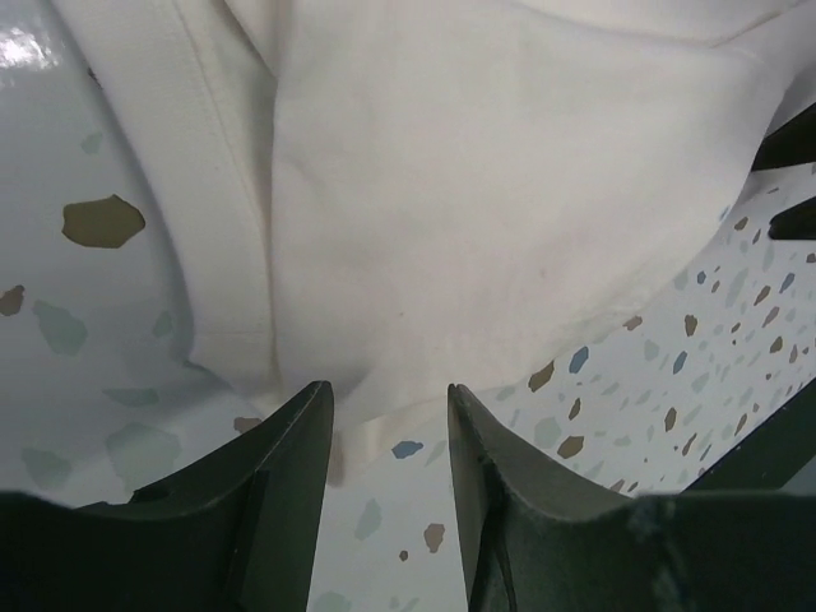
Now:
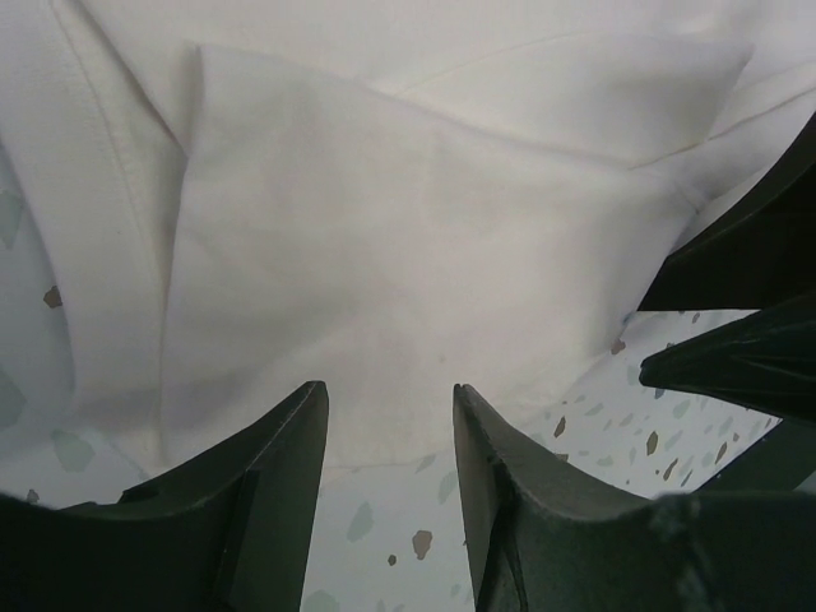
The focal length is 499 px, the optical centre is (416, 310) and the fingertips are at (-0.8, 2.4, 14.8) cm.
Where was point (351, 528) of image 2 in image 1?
[359, 526]
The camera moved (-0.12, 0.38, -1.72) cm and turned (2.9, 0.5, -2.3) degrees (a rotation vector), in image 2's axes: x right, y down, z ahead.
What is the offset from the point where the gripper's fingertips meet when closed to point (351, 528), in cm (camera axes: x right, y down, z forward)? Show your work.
In image 1: (359, 526)
Lens distortion: small
Without the rotation = (359, 526) rotated by (-2.9, -0.5, 2.3) degrees = (344, 554)
Shift in y = 554 - 528 = 26 px
Pixels from centre = 554 - 310 = 244 px
Depth = (focal length × move down - pixels from centre × move ahead) / shift = (499 × 0.38 - 244 × (-1.72)) / 26 = (189.62 - (-419.68)) / 26 = 609.3 / 26 = 23.4 cm
Right of the camera = (x - centre x) × depth / focal length = (351 - 416) × 23.4 / 499 = -3.0 cm
Down from the camera = (y - centre y) × depth / focal length = (528 - 310) × 23.4 / 499 = 10.2 cm
From the fingertips = (right, down, depth) - fingertips = (-3.0, 10.2, 23.4) - (-0.8, 2.4, 14.8) = (-2.2, 7.8, 8.6) cm
Between the fingers? no
